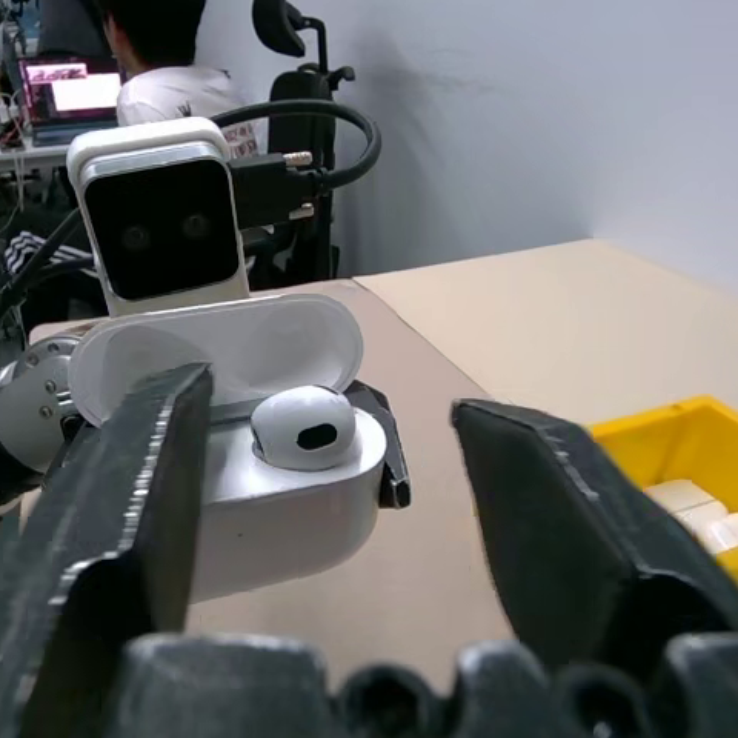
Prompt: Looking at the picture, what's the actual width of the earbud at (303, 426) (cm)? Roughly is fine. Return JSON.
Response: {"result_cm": 2}

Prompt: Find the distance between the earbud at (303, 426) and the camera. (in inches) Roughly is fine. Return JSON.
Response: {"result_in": 4}

